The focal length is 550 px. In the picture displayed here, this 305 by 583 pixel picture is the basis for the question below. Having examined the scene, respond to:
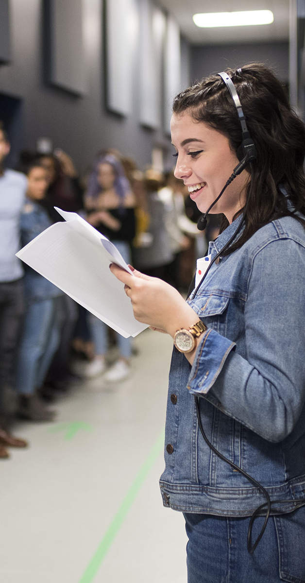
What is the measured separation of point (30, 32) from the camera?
17.3ft

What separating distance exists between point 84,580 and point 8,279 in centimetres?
175

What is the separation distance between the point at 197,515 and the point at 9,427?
2915mm

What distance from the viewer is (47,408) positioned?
398 centimetres

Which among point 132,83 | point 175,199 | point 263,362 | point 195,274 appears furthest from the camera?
point 132,83

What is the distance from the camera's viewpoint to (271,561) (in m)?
0.91

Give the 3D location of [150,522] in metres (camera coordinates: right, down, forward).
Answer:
(-0.01, 1.07, 2.53)

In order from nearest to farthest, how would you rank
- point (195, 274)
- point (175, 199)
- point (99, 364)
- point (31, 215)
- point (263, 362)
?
point (263, 362) → point (195, 274) → point (31, 215) → point (99, 364) → point (175, 199)

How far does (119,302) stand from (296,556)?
0.58 metres

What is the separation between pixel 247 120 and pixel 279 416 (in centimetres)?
49

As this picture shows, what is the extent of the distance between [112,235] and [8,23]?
193cm

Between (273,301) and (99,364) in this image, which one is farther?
(99,364)

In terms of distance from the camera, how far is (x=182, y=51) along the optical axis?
41.3 feet

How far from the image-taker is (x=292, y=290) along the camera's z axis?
2.72 ft

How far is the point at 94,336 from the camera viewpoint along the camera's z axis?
4695 millimetres

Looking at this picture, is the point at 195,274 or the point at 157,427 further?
the point at 157,427

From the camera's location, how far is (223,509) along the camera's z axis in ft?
2.99

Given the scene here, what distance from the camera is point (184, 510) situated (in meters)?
0.94

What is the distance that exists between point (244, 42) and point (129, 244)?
9.76m

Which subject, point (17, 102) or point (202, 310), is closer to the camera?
point (202, 310)

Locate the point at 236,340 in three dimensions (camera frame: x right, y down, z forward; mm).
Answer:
(141, 82, 912)

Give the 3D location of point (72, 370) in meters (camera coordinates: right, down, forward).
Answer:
(-0.71, 0.70, 4.84)

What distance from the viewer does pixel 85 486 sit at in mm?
2854
